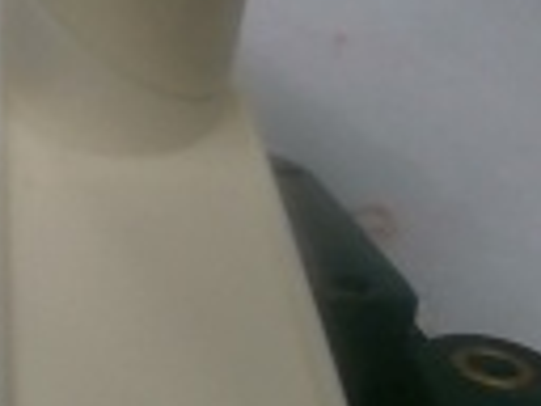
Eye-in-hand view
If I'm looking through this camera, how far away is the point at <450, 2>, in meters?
0.217 m
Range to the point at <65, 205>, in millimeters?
87 mm
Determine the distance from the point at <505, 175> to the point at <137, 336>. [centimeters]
13.0 cm
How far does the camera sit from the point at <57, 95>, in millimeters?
93 mm
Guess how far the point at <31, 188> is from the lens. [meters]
0.087 m
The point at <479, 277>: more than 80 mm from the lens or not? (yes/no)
yes
